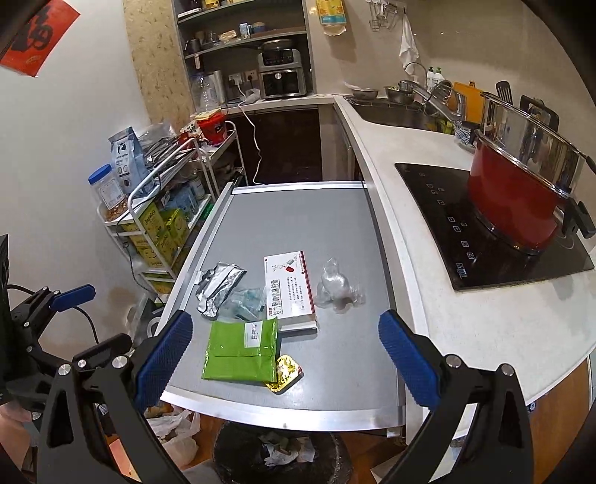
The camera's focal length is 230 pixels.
What's the range from the camera to the surface at (406, 183)? Report lengths in cm.

34.3 cm

Which is nearer to us in this shot, the surface at (417, 392) or the surface at (159, 420)?

the surface at (417, 392)

Compare the depth of the surface at (137, 329) and the surface at (233, 123). Which is farther?

the surface at (233, 123)

How far back from the surface at (403, 309) is the surface at (364, 191) along the optical axis? Report lengths in cm.

32.7 cm

What's the 3D distance the surface at (159, 420) to the surface at (364, 191)? Report lengths in cm.

102.4 cm

Measure the surface at (233, 123) to the surface at (403, 309), straight line. Report lengths in cm.

140.1 cm

